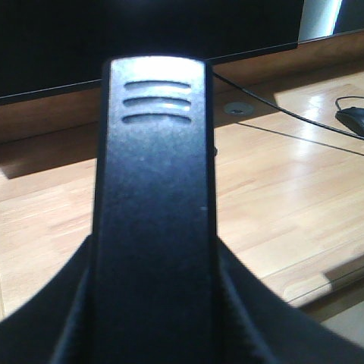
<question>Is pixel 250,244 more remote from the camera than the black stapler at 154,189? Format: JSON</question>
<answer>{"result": true}</answer>
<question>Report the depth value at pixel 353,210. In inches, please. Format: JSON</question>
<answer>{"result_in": 23.6}</answer>
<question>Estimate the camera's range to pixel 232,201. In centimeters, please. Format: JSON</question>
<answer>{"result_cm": 59.6}</answer>
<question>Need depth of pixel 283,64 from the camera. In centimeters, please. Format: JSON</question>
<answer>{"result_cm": 95.7}</answer>
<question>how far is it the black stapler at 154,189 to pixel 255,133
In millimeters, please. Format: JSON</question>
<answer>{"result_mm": 698}</answer>
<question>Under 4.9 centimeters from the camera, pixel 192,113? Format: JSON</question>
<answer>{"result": false}</answer>
